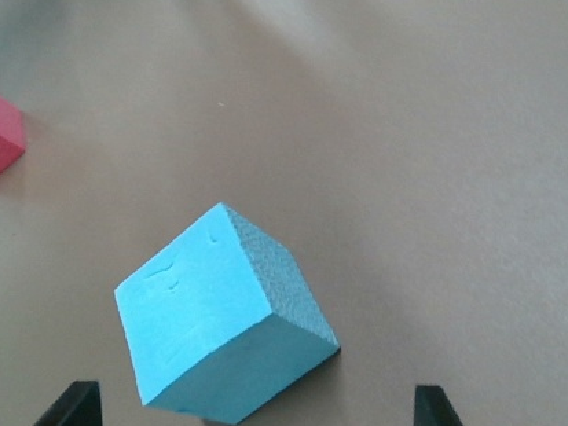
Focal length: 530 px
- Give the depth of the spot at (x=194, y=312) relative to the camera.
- approximately 8 in
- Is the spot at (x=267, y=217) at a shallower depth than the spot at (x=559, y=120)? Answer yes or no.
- no
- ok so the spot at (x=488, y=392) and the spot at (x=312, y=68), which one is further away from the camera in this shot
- the spot at (x=312, y=68)
